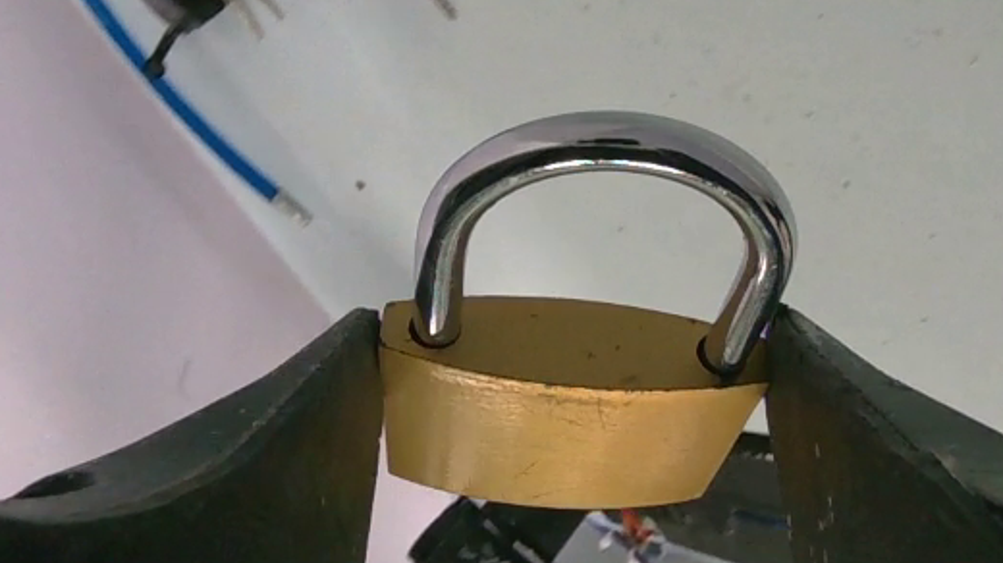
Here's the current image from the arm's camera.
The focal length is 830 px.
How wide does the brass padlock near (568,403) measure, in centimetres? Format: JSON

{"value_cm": 5.5}

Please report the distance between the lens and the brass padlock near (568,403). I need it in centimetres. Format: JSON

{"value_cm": 12.3}

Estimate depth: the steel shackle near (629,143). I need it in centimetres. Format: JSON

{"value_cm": 10.4}

